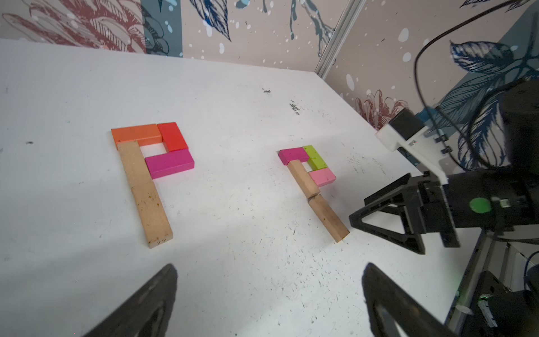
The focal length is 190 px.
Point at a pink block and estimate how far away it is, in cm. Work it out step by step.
Pixel: (175, 162)
Edge pixels: (167, 152), (173, 173)
Size in pixels = sqrt((173 - 167)^2 + (173 - 152)^2) = 22 px
Actual size: about 3.1 cm
Distance = focal length * actual size / size in pixels = 190 * 3.1 / 22 = 26.8 cm
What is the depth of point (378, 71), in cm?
65.3
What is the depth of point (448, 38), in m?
0.490
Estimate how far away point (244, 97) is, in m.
0.487
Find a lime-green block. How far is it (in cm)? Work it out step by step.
Pixel: (317, 163)
Edge pixels: (304, 146), (321, 169)
Size in pixels = sqrt((321 - 304)^2 + (169 - 146)^2) = 29 px
Actual size: about 5.9 cm
Distance = focal length * actual size / size in pixels = 190 * 5.9 / 29 = 38.7 cm
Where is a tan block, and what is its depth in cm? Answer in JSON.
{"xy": [335, 227], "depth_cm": 30.6}
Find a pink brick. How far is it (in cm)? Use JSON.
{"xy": [296, 153], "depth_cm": 39.0}
